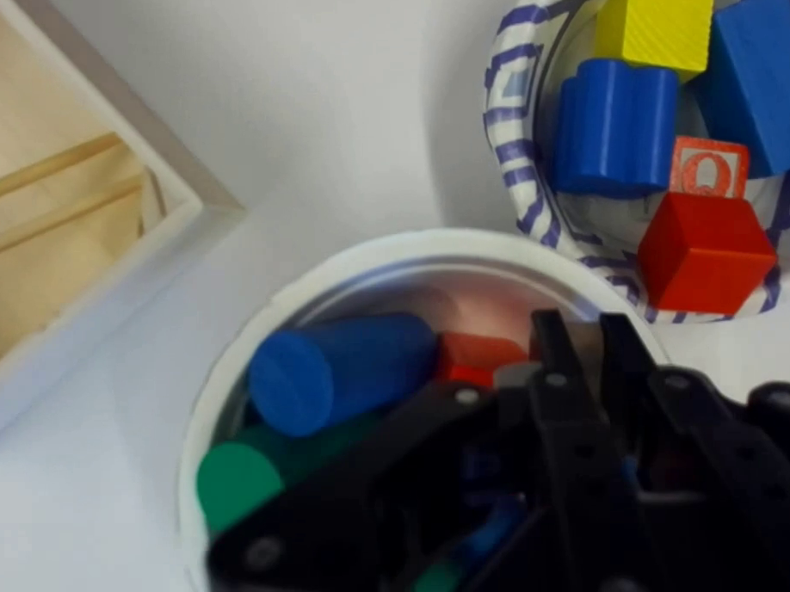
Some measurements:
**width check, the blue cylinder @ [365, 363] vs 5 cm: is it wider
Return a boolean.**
false

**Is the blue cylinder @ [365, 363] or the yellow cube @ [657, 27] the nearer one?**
the blue cylinder

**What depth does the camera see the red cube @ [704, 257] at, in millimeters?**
196 mm

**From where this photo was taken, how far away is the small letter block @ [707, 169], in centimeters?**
22.3 cm

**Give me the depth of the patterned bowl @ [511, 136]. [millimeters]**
206 mm

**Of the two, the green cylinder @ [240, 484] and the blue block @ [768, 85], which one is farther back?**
the blue block

